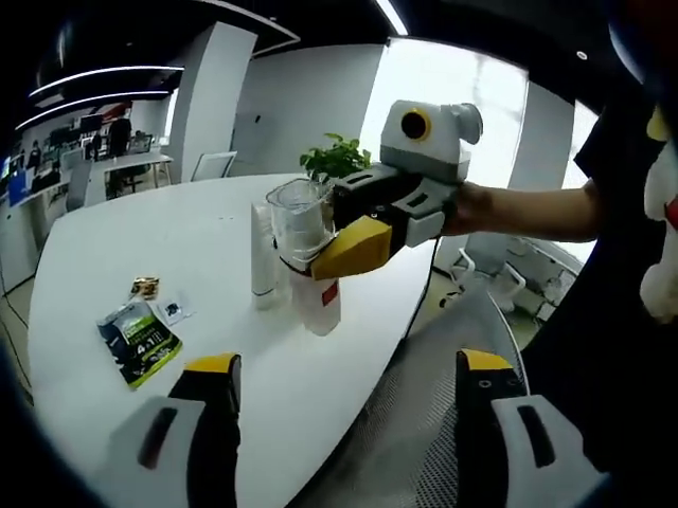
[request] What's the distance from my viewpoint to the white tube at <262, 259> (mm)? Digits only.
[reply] 320
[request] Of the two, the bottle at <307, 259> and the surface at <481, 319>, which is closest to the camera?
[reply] bottle at <307, 259>
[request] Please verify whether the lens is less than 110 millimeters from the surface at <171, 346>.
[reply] no
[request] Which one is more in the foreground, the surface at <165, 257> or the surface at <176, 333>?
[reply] surface at <176, 333>
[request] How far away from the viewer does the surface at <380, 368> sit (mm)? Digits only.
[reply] 309
